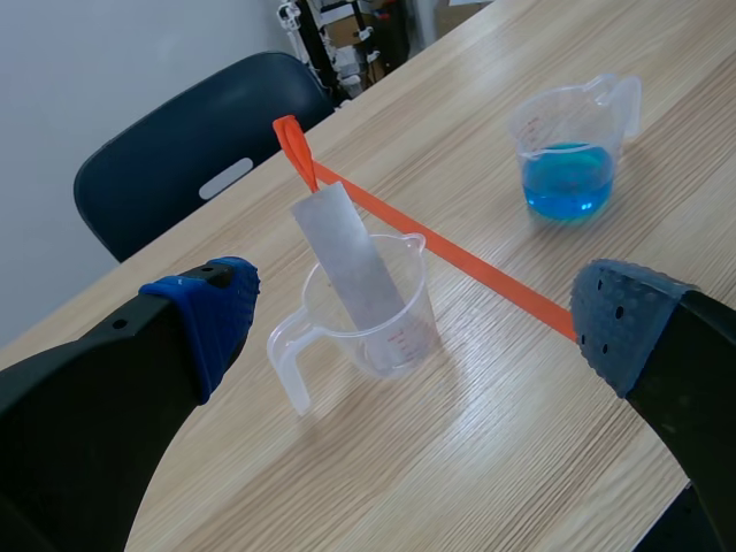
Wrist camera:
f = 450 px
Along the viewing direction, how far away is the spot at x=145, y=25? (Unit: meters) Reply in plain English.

From the viewpoint of this photo, the spot at x=145, y=25 is 1.235 m away.

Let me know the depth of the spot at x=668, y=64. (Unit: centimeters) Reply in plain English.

Seen from the camera, the spot at x=668, y=64 lies at a depth of 51.6 cm.

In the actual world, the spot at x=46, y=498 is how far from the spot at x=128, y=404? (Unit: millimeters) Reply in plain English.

The distance of the spot at x=46, y=498 from the spot at x=128, y=404 is about 19 mm.

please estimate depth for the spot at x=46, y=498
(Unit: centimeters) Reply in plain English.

The camera is separated from the spot at x=46, y=498 by 6.3 cm.

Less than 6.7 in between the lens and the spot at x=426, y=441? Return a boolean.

false

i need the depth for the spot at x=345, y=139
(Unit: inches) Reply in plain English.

From the lens, the spot at x=345, y=139 is about 24.6 in away.

